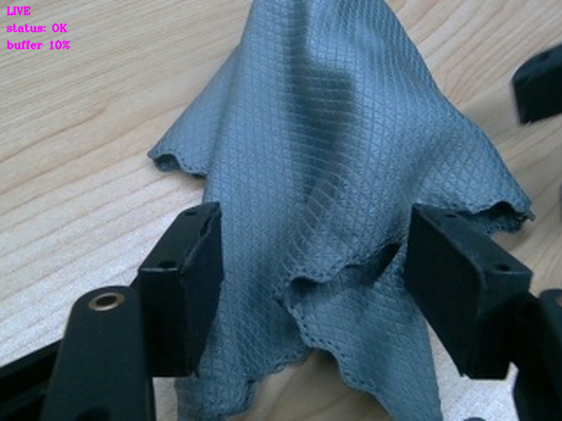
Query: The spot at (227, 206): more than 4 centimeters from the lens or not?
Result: yes
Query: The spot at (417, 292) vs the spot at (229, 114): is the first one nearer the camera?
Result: yes
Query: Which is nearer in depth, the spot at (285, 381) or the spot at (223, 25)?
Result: the spot at (285, 381)
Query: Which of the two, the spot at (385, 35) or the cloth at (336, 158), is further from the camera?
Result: the spot at (385, 35)
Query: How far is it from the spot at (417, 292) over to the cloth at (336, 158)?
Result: about 3.6 centimeters
